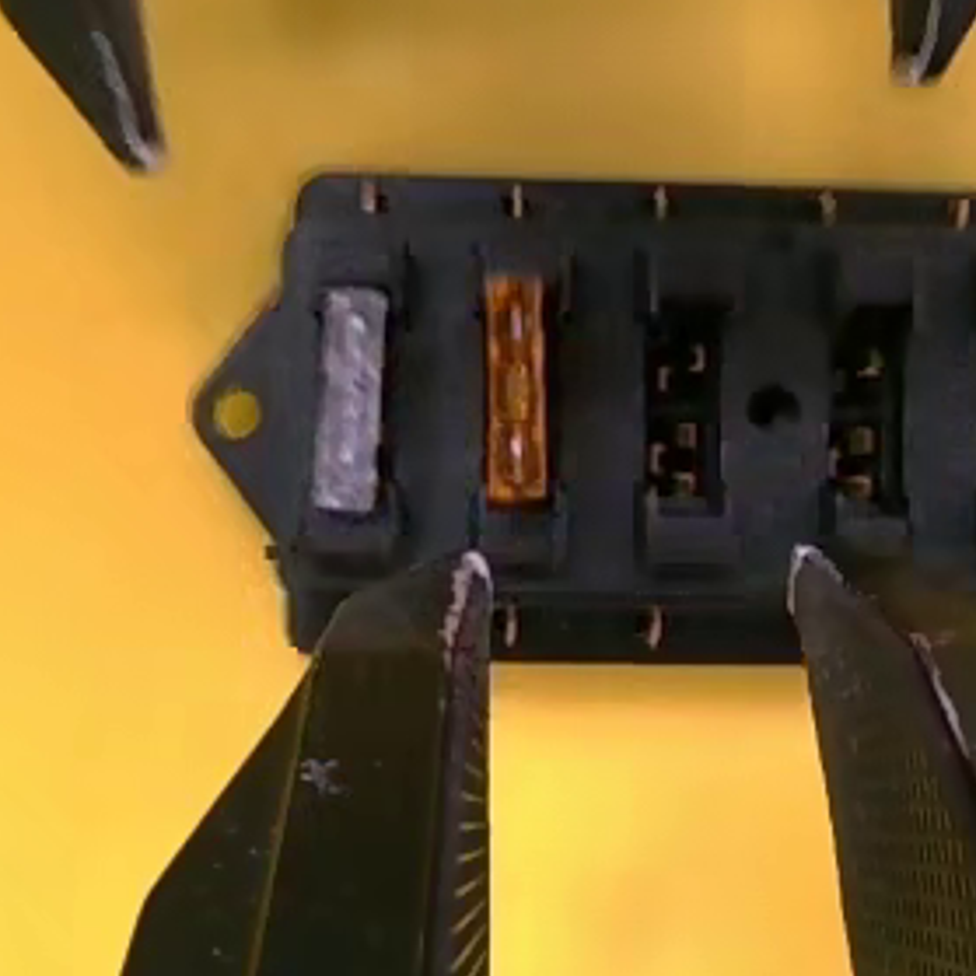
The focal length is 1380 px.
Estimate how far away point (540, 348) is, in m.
0.134
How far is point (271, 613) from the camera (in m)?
0.148
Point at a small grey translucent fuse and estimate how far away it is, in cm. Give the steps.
Position in the image: (355, 320)
Edge pixels: (342, 512), (357, 289)
Apparent size = √((357 − 342)² + (512 − 289)²) = 224 px
Actual size ≈ 2.2 cm
Distance from the camera = focal length × actual size ÷ apparent size = 1380 × 2.2 ÷ 224 = 13.6 cm
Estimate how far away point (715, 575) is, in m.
0.136
